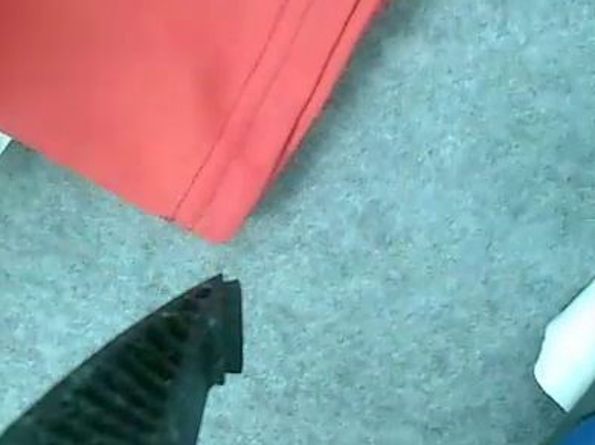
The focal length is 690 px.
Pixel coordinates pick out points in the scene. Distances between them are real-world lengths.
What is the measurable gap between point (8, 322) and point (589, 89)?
205 millimetres

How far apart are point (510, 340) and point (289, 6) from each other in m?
0.14

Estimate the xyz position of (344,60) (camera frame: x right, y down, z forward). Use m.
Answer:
(0.013, -0.045, 0.190)

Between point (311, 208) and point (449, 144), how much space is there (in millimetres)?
48

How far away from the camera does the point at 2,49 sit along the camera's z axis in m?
0.19

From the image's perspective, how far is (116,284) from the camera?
0.23 metres

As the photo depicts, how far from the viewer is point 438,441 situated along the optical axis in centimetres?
26.0

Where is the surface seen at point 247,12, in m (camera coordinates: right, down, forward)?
(-0.014, -0.058, 0.190)

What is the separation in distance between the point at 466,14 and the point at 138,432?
154mm

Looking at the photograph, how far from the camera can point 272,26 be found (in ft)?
0.63

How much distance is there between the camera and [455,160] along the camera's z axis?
8.49 inches

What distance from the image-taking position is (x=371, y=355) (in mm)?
245

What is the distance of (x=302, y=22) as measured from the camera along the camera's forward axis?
0.19 m

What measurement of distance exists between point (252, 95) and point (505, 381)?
5.49 inches

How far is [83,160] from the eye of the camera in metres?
0.20

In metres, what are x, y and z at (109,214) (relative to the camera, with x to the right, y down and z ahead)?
(-0.061, -0.003, 0.224)

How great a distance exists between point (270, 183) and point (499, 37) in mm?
80

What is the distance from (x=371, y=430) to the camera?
258mm
